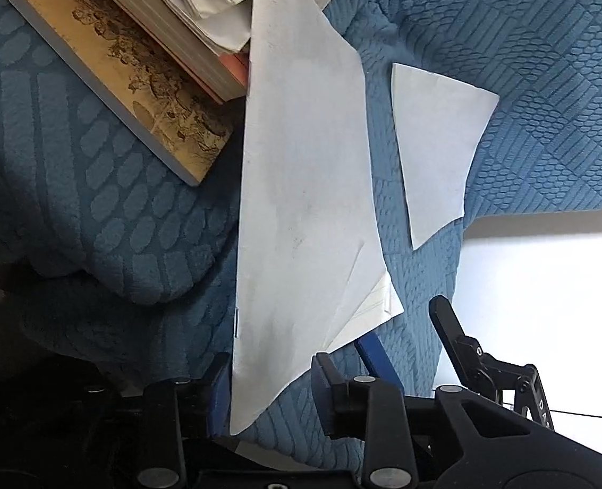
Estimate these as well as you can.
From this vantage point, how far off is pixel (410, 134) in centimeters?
36.1
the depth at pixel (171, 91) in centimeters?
13.8
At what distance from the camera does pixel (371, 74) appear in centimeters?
29.7
